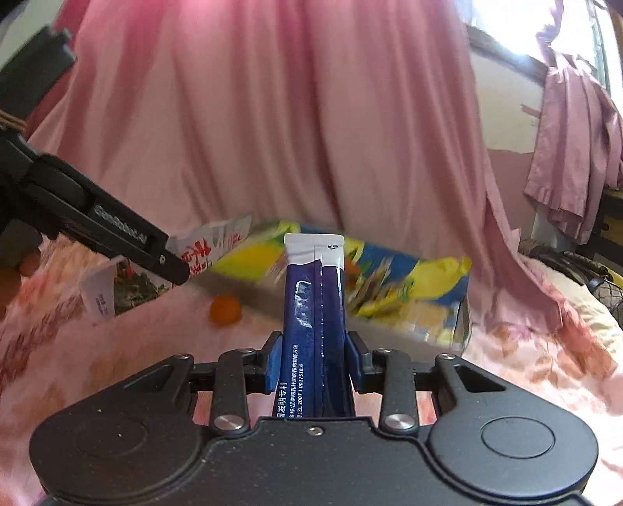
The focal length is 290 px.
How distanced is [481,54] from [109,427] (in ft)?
2.72

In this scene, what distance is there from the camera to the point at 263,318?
306 mm

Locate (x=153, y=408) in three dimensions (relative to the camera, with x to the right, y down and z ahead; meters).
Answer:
(-0.038, 0.033, 0.056)

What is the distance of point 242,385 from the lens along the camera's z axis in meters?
0.07

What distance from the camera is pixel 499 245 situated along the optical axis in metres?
0.40

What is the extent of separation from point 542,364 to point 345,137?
44.0cm

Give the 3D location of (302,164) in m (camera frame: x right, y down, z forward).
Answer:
(-0.023, -0.197, 0.523)

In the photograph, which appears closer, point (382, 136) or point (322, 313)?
point (322, 313)

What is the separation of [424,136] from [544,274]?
303mm

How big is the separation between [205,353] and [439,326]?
234 mm

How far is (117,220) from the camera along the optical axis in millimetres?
109

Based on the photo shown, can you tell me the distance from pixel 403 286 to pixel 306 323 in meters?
0.21

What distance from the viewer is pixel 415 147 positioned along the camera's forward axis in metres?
0.45

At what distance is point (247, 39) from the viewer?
0.42 meters

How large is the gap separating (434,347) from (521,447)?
0.686 feet

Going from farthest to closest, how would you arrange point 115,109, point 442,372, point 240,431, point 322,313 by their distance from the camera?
point 115,109
point 322,313
point 442,372
point 240,431

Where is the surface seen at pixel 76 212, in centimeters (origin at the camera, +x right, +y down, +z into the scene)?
(-9.7, -2.3, 8.7)

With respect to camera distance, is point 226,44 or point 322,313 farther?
point 226,44

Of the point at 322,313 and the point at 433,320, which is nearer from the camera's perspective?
the point at 322,313

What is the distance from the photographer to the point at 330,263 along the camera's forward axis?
17.1 cm

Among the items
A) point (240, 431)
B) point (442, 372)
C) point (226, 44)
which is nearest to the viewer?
point (240, 431)

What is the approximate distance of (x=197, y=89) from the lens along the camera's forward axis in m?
0.42

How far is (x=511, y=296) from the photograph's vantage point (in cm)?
37.3
